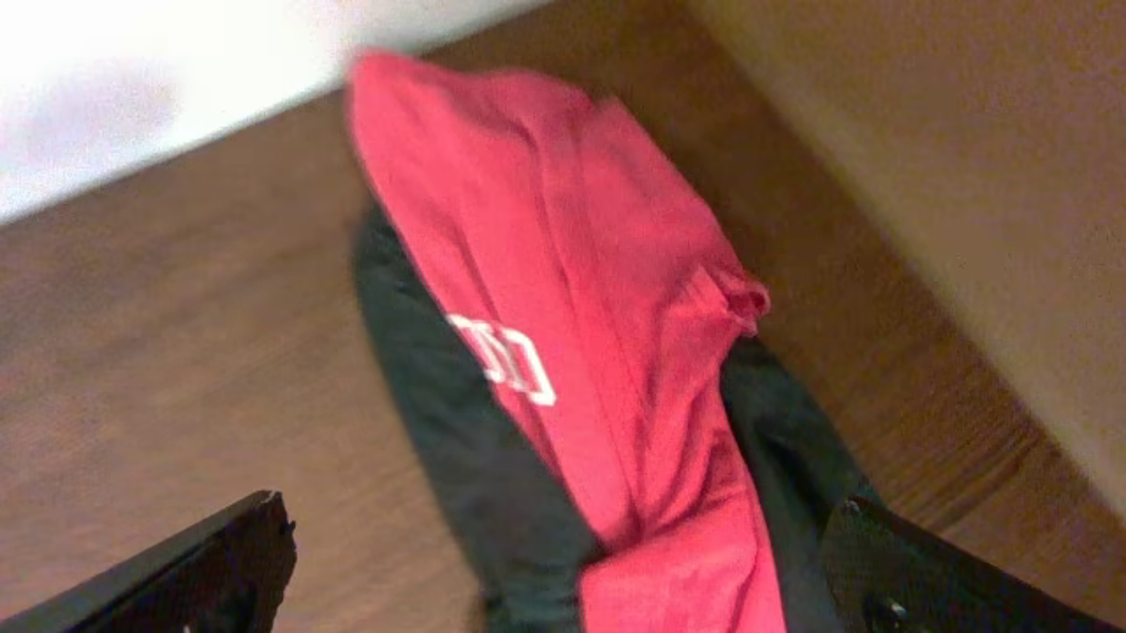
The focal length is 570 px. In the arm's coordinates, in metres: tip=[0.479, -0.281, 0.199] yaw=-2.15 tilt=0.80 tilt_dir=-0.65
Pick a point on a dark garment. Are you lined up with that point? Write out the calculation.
Dark garment: at (530, 544)
Going straight down, the gripper lands at: (527, 529)
Error right in the picture ≈ 0.002 m
Error up in the picture ≈ -0.006 m
Picture right, in the arm's axes = (cos(yaw), sin(yaw)) = (cos(-2.15), sin(-2.15)) = (-0.547, -0.837)
Picture up, in the arm's axes = (-sin(yaw), cos(yaw)) = (0.837, -0.547)
Move = error right × picture right + error up × picture up = 0.002 × (-0.547, -0.837) + (-0.006) × (0.837, -0.547) = (-0.006, 0.002) m
Goal = tip + move = (0.479, -0.281) + (-0.006, 0.002) = (0.473, -0.279) m
Distance to move = √((-0.006)² + 0.002²) = 0.006 m
Lined up (within 0.02 m)? 0.006 < 0.02, so yes
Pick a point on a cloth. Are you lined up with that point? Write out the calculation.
Cloth: at (595, 292)
Going straight down, the gripper lands at: (527, 529)
Error right in the picture ≈ 0.032 m
Error up in the picture ≈ 0.118 m
Picture right, in the arm's axes = (cos(yaw), sin(yaw)) = (cos(-2.15), sin(-2.15)) = (-0.547, -0.837)
Picture up, in the arm's axes = (-sin(yaw), cos(yaw)) = (0.837, -0.547)
Move = error right × picture right + error up × picture up = 0.032 × (-0.547, -0.837) + 0.118 × (0.837, -0.547) = (0.081, -0.091) m
Goal = tip + move = (0.479, -0.281) + (0.081, -0.091) = (0.560, -0.372) m
Distance to move = √(0.081² + (-0.091)²) = 0.122 m
Lined up (within 0.02 m)? 0.122 ≥ 0.02, so no
